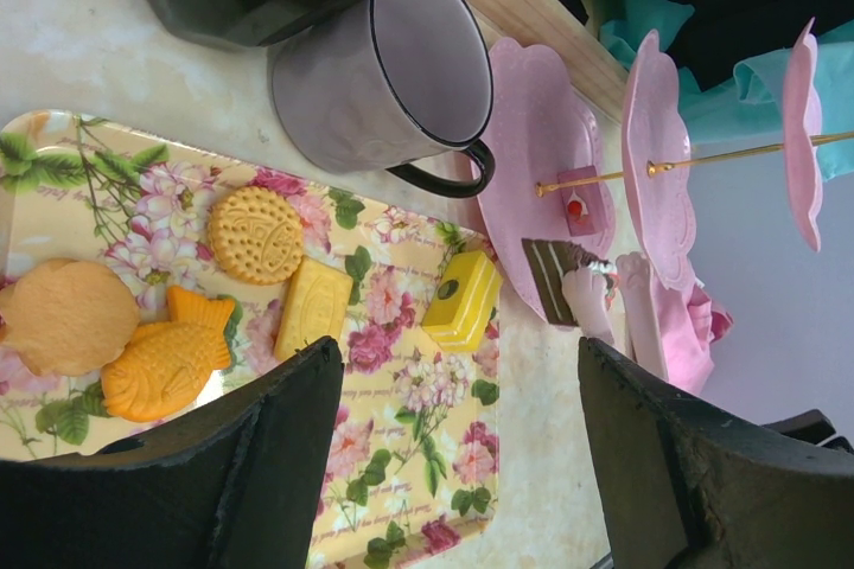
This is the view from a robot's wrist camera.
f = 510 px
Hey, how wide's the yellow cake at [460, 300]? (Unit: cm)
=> The yellow cake at [460, 300]: about 4.0 centimetres.
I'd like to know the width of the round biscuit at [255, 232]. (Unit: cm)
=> Maybe 4.7 centimetres.
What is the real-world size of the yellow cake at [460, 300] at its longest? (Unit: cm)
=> around 7.3 centimetres
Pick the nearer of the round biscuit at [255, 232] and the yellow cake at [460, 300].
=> The nearer one is the round biscuit.
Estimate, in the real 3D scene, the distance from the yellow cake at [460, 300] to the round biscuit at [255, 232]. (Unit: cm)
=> ~14.1 centimetres
